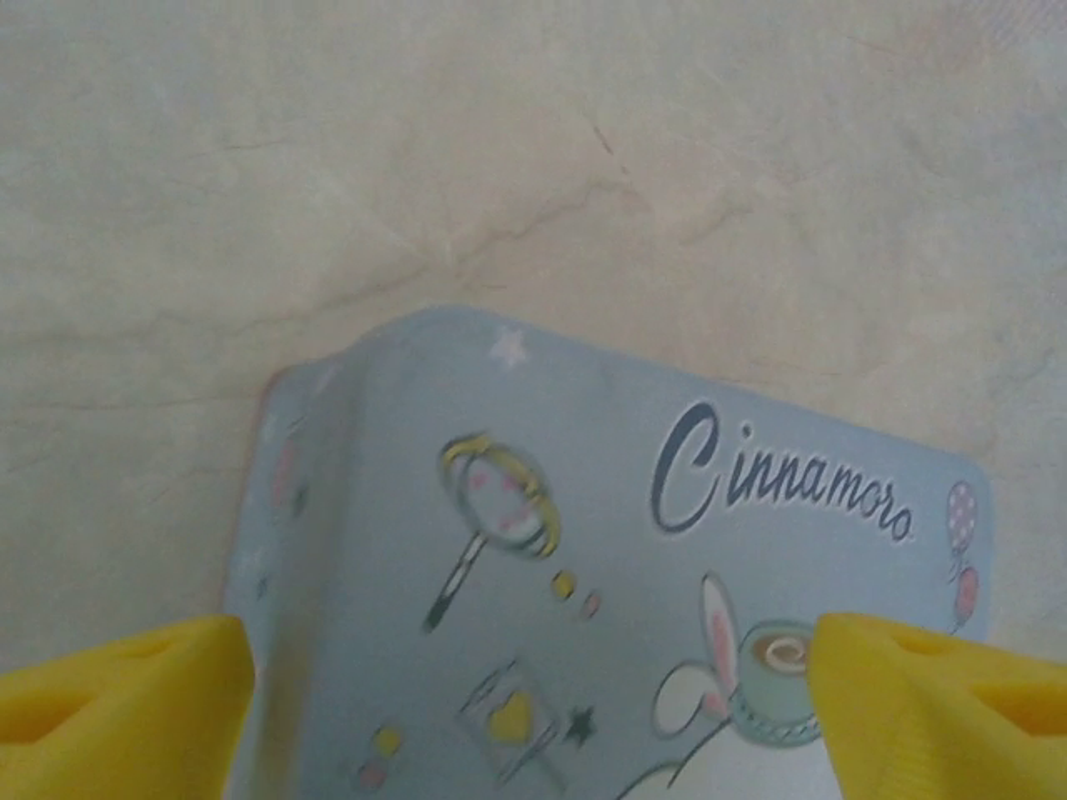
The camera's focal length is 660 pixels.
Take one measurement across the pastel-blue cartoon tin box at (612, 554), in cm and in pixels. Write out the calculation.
True size ≈ 18.4 cm
Endpoints: (234, 554), (991, 554)
Size in the image = 991 − 234 = 757 px
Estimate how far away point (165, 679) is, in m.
0.073
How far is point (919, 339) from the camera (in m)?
0.300
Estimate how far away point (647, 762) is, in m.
0.103
